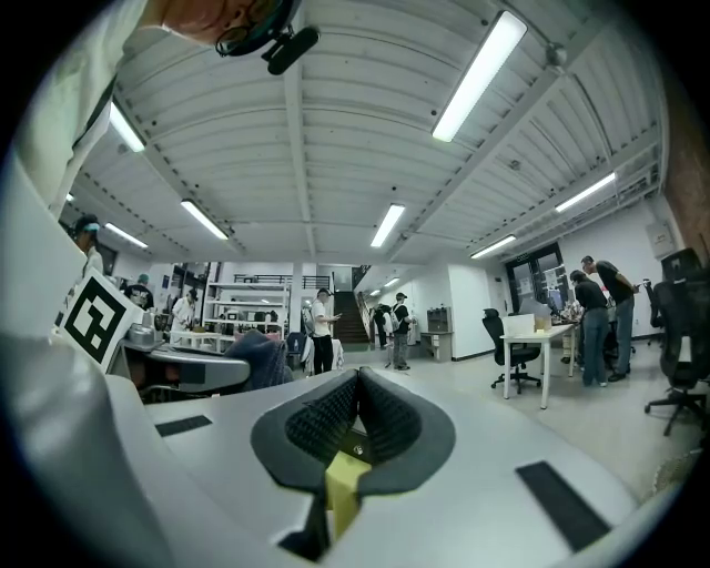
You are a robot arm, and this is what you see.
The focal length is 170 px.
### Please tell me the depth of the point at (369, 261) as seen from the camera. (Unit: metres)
4.632 metres

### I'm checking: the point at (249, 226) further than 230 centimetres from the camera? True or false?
True

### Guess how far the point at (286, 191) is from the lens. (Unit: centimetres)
225.9 centimetres

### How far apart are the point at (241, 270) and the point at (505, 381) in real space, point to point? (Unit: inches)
277.3 inches

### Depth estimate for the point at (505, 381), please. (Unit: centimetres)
145.2 centimetres

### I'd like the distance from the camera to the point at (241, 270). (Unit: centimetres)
507.5 centimetres

